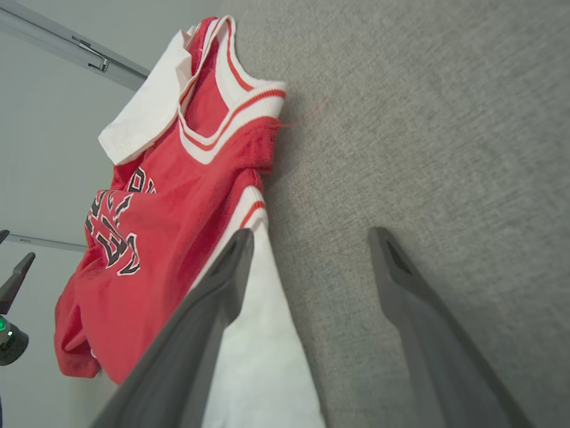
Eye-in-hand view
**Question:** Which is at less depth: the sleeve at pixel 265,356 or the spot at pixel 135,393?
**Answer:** the spot at pixel 135,393

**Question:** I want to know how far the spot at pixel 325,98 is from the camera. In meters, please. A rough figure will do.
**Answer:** approx. 0.12 meters

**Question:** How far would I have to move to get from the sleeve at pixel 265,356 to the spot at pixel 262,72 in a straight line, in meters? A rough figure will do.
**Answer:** approx. 0.14 meters

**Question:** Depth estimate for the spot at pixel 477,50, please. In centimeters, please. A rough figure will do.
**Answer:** approx. 8 centimeters

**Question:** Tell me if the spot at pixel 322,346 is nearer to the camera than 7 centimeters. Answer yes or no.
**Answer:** no

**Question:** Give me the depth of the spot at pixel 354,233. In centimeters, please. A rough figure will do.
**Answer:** approx. 10 centimeters

